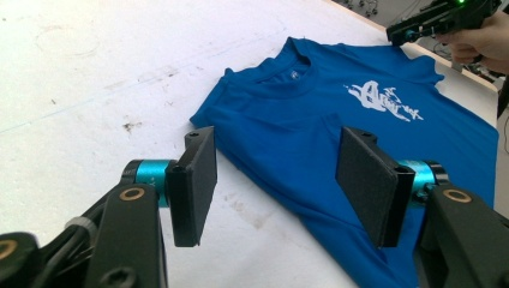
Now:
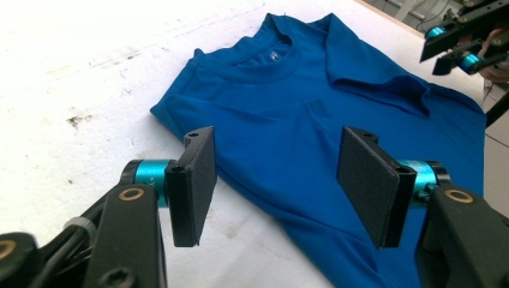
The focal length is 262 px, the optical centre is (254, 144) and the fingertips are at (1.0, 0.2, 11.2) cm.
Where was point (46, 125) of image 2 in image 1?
[106, 129]
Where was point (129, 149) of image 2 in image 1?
[172, 151]
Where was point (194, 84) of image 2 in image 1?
[225, 98]
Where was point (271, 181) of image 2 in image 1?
[293, 181]
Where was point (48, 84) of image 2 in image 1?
[107, 96]
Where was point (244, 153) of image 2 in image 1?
[269, 157]
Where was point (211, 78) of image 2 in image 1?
[240, 93]
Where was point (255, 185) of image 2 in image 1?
[279, 183]
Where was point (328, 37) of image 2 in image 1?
[344, 58]
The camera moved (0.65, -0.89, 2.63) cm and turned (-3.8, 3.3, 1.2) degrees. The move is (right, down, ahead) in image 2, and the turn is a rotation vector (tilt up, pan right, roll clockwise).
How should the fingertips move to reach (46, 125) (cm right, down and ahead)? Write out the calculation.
In image 1: (106, 129)
Lens distortion: small
Corrected for the turn = (106, 129) rotated by (3.8, -3.3, -1.2) degrees = (84, 114)
Shift in x = 84 - 46 = 38 px
Pixels from centre = 84 - 254 = -170 px
Depth = (focal length * move right - pixels from centre * move ahead) / shift = (262 * 0.65 - (-170) * 2.63) / 38 = (170.3 - (-447.1)) / 38 = 617.4 / 38 = 16.2 cm
Right of the camera ~ -13.1 cm
Down from the camera ~ -1.2 cm
From the fingertips = (right, down, depth) - fingertips = (-13.1, -1.2, 16.2) - (1.0, 0.2, 11.2) = (-14.1, -1.4, 5.0) cm
Between the fingers? no
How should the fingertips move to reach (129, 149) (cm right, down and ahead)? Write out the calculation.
In image 1: (172, 151)
Lens distortion: small
Corrected for the turn = (172, 151) rotated by (3.8, -3.3, -1.2) degrees = (155, 135)
Shift in x = 155 - 129 = 26 px
Pixels from centre = 155 - 254 = -99 px
Depth = (focal length * move right - pixels from centre * move ahead) / shift = (262 * 0.65 - (-99) * 2.63) / 26 = (170.3 - (-260.37)) / 26 = 430.67 / 26 = 16.6 cm
Right of the camera = (x - centre x) * depth / focal length = (129 - 254) * 16.6 / 262 = -7.9 cm
Down from the camera = (y - centre y) * depth / focal length = (149 - 144) * 16.6 / 262 = 0.3 cm
From the fingertips = (right, down, depth) - fingertips = (-7.9, 0.3, 16.6) - (1.0, 0.2, 11.2) = (-8.9, 0.1, 5.4) cm
Between the fingers? no
